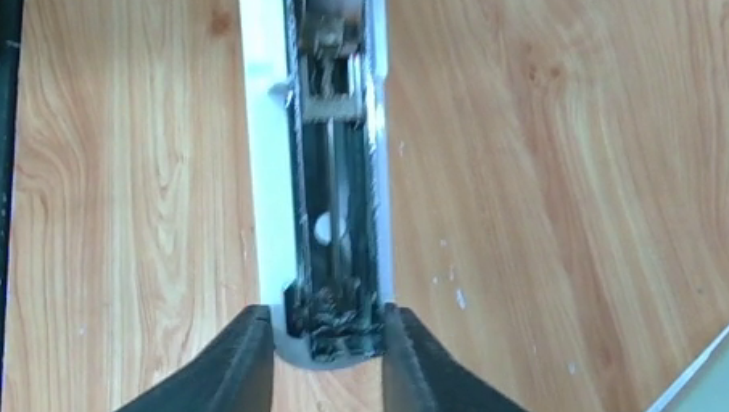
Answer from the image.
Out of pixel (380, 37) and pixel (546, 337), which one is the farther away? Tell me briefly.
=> Farther: pixel (546, 337)
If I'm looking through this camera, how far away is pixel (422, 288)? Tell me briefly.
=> Roughly 307 mm from the viewpoint.
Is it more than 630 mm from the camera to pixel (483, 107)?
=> Nope.
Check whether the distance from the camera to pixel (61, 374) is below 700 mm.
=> Yep.
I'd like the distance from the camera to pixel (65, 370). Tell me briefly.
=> Close to 303 mm.
